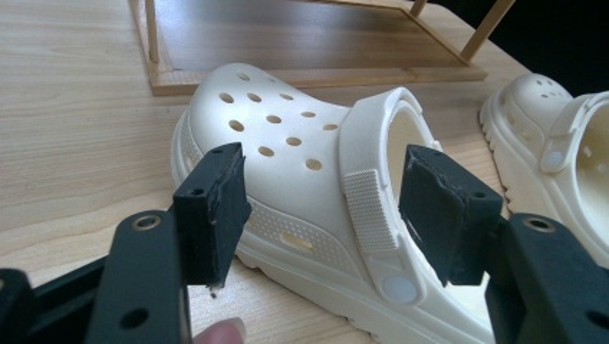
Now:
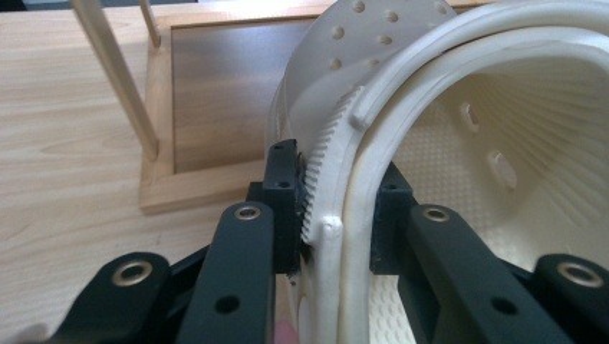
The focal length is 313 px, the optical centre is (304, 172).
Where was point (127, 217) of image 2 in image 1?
[140, 96]
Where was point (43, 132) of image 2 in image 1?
[48, 38]
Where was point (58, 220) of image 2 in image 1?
[83, 93]
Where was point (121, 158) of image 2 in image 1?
[124, 62]
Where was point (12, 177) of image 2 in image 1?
[31, 63]
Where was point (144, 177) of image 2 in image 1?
[151, 71]
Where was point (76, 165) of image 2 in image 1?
[87, 62]
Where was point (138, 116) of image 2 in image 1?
[153, 22]
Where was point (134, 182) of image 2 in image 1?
[139, 77]
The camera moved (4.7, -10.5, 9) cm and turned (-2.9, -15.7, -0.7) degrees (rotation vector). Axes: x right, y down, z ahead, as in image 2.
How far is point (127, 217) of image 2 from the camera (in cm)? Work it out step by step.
Match in image 1: (140, 96)
Lens distortion: small
With the camera's turn undone = (140, 96) rotated by (2.9, 15.7, 0.7) degrees = (237, 86)
Shift in y = 86 - 217 = -131 px
Pixels from centre = 86 - 172 = -86 px
Depth = (focal length * move down - pixels from centre * move ahead) / shift = (313 * (-10.5) - (-86) * 9) / (-131) = (-3286.5 - (-774)) / (-131) = -2512.5 / (-131) = 19.2 cm
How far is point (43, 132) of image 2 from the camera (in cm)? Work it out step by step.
Match in image 1: (48, 38)
Lens distortion: small
With the camera's turn undone = (48, 38) rotated by (2.9, 15.7, 0.7) degrees = (165, 39)
Shift in x = 165 - 43 = 122 px
Pixels from centre = 165 - 304 = -139 px
Depth = (focal length * move right - pixels from centre * move ahead) / shift = (313 * 4.7 - (-139) * 9) / 122 = (1471.1 - (-1251)) / 122 = 2722.1 / 122 = 22.3 cm
